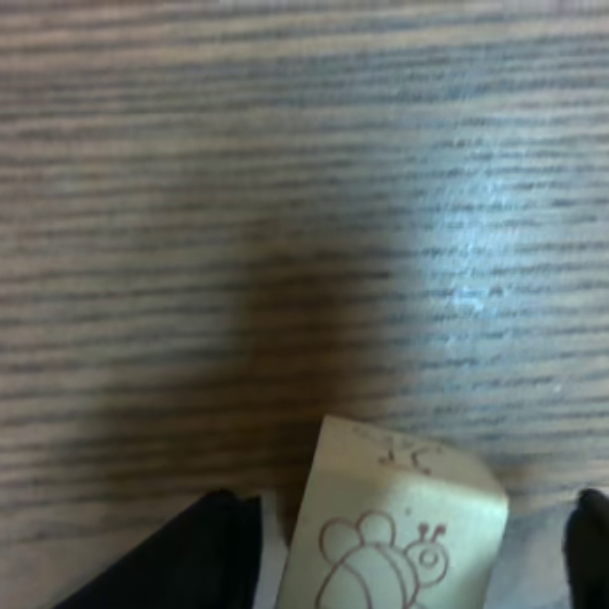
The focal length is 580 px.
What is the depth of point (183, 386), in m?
0.11
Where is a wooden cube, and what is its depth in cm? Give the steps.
Position in the image: (402, 512)
Edges: (298, 524), (488, 573)
Span in pixels = √((488 - 298)² + (573 - 524)²) = 196 px
Actual span ≈ 2.9 cm
Distance from the camera = focal length × actual span / span in pixels = 580 × 2.9 / 196 = 8.6 cm
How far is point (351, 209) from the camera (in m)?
0.11
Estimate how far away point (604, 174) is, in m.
0.12
